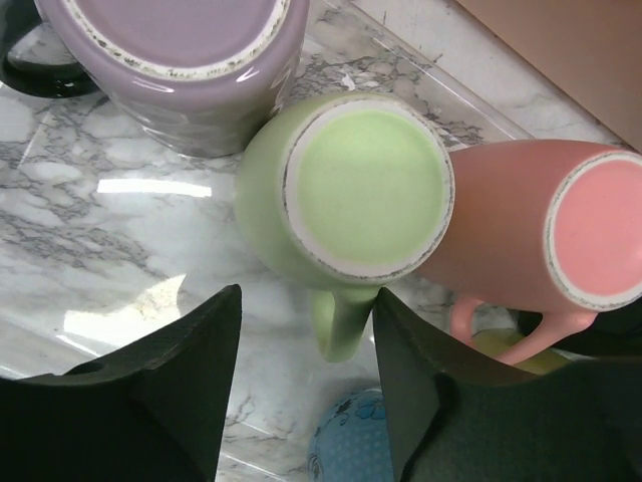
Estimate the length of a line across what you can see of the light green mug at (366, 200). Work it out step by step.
True span: about 7.0 cm
Endpoints: (268, 266), (445, 148)
Span in pixels = sqrt((445 - 268)^2 + (266 - 148)^2) = 213 px
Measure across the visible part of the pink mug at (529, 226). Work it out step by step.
True span: about 9.4 cm
Endpoints: (529, 141), (529, 356)
Span in pixels = 356 - 141 = 215 px
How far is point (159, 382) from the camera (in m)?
0.07
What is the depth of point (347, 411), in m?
0.21
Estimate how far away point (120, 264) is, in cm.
20.4
